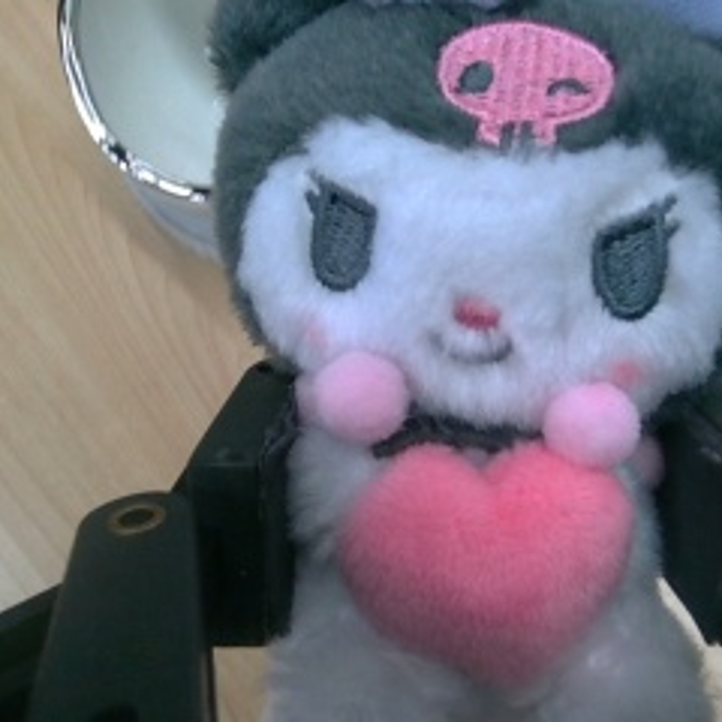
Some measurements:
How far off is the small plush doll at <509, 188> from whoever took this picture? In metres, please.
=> 0.07 metres.
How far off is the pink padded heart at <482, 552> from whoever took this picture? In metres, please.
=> 0.07 metres.
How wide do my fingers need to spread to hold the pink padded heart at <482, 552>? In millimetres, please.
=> 28 millimetres.
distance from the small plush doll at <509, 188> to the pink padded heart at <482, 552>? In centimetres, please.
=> 4 centimetres.
